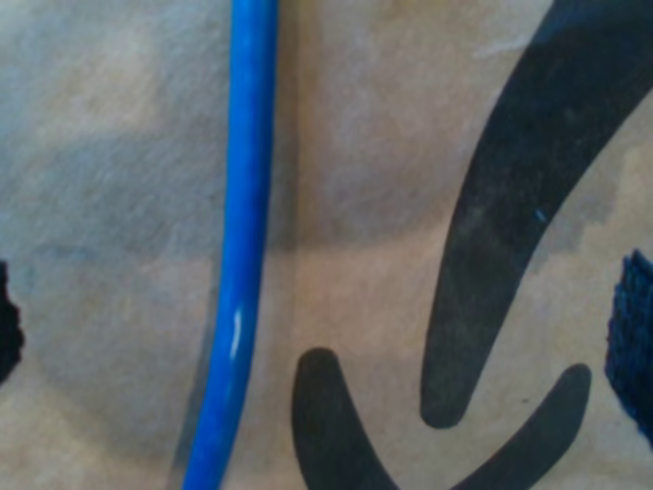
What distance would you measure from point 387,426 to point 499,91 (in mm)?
74

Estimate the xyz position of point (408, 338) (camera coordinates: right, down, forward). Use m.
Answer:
(0.016, 0.020, 0.131)

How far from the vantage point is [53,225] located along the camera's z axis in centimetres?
11.1

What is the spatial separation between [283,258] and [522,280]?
0.050 metres

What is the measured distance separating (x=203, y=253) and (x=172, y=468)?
0.050 meters

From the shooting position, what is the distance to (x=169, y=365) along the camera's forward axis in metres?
0.123

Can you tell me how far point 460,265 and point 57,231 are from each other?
7.7 cm

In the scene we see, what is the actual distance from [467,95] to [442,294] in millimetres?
41

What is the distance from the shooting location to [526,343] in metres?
0.133

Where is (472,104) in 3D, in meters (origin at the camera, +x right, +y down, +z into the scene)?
(0.025, -0.025, 0.114)

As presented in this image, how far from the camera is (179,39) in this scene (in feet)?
0.332

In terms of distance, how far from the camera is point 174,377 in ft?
0.407

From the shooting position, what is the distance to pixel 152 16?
100 mm

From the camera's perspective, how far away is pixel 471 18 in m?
0.107

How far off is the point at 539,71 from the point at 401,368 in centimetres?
6.5

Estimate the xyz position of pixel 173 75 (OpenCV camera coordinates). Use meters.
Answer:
(-0.026, -0.028, 0.103)

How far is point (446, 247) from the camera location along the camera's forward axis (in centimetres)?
12.6

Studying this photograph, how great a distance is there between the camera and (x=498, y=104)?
115 mm
